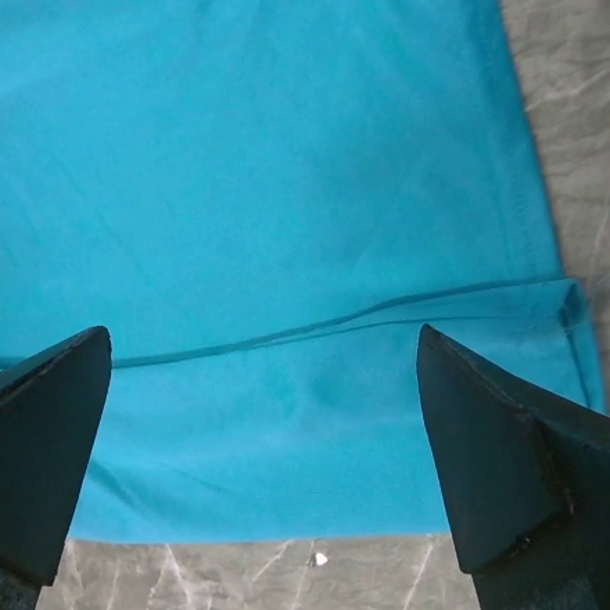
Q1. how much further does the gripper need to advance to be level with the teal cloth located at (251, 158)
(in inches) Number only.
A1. 4.5

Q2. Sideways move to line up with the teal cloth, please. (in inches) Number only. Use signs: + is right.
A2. -0.3

